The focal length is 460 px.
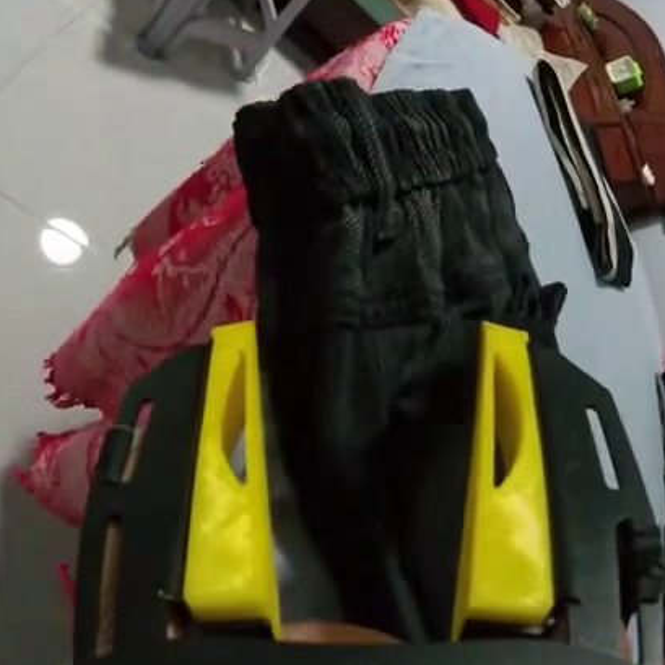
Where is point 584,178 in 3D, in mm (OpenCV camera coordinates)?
(417, -261, 660)

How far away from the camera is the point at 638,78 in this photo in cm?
169.1

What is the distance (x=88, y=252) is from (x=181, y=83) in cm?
63.2

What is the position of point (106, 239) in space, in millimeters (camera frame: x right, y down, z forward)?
(-534, -216, 990)

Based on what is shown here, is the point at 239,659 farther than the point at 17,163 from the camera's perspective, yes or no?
No

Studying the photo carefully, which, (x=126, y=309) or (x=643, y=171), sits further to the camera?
(x=643, y=171)

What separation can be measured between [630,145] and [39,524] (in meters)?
2.299

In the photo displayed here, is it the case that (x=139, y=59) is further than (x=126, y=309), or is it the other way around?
(x=139, y=59)

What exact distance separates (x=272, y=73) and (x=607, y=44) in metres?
1.892

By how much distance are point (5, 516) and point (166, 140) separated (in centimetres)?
99.3

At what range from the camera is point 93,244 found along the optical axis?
967 millimetres

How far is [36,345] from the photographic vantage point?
831 millimetres

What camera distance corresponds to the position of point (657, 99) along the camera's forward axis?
162.8cm

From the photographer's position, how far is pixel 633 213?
1622 millimetres

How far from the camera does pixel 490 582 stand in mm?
61

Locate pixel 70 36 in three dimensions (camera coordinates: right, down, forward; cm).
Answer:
(-74.7, -81.7, 100.0)

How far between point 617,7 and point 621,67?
0.768m

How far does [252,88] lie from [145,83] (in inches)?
15.48

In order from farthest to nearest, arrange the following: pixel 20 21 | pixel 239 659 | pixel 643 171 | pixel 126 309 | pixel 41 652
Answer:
pixel 643 171, pixel 20 21, pixel 41 652, pixel 126 309, pixel 239 659

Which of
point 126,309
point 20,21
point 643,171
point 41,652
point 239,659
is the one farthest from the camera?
point 643,171

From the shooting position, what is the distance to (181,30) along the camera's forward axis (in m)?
1.119

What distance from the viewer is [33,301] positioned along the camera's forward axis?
84.7 centimetres

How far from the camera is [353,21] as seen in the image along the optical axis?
150.0cm
